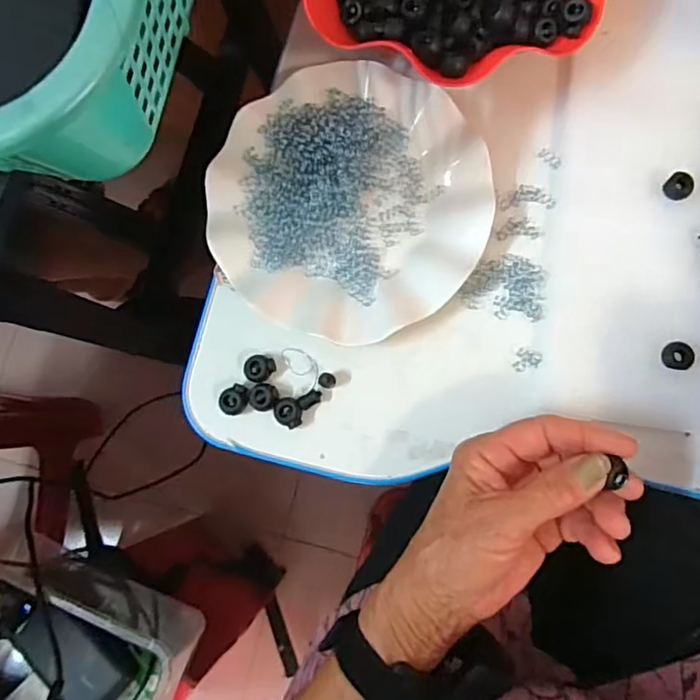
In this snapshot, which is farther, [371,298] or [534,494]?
[371,298]

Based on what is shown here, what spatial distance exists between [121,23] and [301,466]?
26.1cm

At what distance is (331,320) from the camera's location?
35.5cm

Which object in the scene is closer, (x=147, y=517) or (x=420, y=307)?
(x=420, y=307)

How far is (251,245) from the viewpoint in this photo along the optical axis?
0.372 m

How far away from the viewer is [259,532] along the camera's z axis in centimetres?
101.2

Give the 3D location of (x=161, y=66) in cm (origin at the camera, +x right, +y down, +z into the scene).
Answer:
(-9.2, -14.0, 27.4)

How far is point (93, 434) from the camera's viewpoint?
1.078 metres

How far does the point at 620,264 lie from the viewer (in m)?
0.350

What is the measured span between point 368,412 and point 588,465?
0.452ft

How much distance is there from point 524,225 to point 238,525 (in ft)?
2.614

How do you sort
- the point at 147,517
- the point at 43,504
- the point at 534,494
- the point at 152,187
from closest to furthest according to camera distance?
1. the point at 534,494
2. the point at 152,187
3. the point at 43,504
4. the point at 147,517

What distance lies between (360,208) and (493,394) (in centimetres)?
15.1

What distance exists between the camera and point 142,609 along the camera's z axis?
2.236 ft

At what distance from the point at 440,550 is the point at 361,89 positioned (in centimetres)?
29.4

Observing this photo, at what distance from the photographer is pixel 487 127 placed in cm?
37.6

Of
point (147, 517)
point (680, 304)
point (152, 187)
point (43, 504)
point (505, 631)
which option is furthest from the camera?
point (147, 517)

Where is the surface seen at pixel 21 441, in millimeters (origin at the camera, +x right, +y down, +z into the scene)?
(-506, 137, 916)

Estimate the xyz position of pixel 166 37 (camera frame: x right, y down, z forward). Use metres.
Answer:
(-0.089, -0.154, 0.271)

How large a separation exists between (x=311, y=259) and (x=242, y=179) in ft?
0.233

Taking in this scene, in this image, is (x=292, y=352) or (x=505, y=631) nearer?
(x=292, y=352)

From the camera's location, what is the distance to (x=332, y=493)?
1.057m

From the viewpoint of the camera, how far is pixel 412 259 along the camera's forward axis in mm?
362
